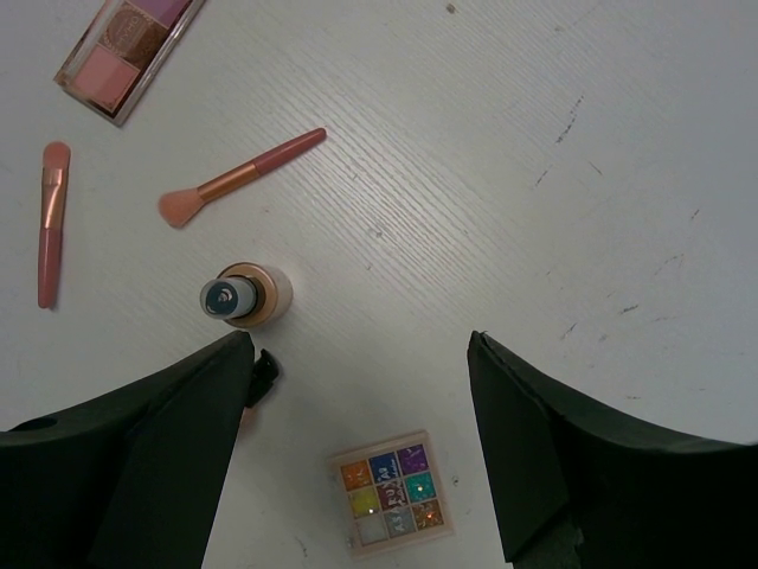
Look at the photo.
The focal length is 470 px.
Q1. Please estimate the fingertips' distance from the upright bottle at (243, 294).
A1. 90 mm, roughly.

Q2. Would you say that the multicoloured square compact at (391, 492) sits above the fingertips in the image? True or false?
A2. False.

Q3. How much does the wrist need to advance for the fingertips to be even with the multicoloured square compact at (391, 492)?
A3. 9 mm forward.

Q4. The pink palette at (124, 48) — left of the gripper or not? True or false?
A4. True

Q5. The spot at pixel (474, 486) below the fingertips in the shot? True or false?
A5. True.

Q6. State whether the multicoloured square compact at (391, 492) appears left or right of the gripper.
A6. That's right.

